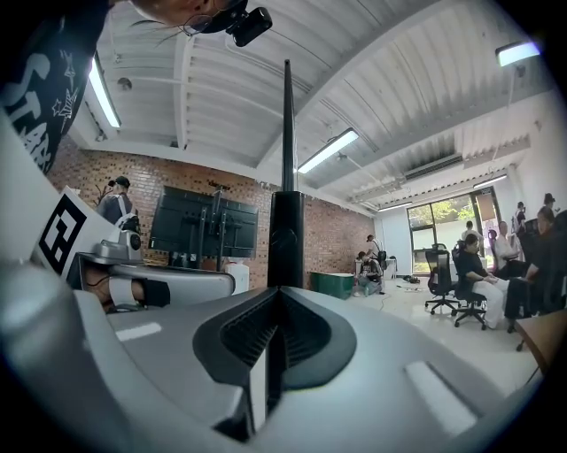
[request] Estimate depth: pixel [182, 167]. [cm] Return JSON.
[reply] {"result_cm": 165.0}
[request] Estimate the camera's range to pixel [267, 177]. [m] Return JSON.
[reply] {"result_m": 2.379}
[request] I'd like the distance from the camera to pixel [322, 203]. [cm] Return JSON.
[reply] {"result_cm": 311.6}
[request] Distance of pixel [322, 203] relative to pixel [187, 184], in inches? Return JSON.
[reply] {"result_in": 107.9}
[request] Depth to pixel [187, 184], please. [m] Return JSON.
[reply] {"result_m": 1.660}
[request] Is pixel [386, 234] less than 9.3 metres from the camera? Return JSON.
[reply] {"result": true}
